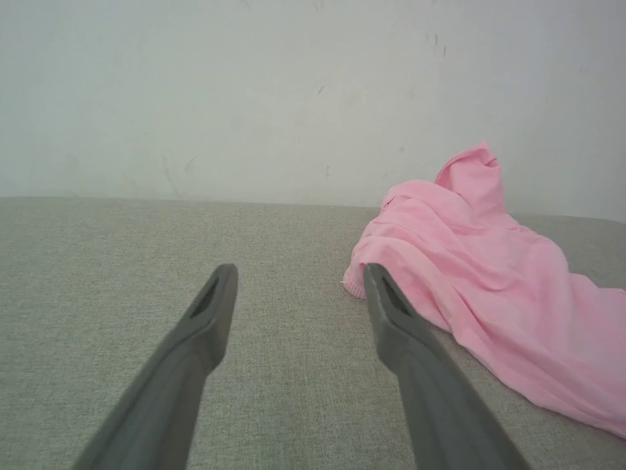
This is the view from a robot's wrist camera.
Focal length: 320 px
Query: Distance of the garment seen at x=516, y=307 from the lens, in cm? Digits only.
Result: 23.8
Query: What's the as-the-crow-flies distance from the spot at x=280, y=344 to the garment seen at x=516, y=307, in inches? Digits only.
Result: 7.0
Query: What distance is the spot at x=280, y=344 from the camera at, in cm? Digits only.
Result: 21.1
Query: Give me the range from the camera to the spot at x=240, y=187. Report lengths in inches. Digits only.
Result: 22.9
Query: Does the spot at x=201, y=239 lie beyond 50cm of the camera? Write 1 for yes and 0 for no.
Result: 0
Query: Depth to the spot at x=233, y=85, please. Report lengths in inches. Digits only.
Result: 19.7
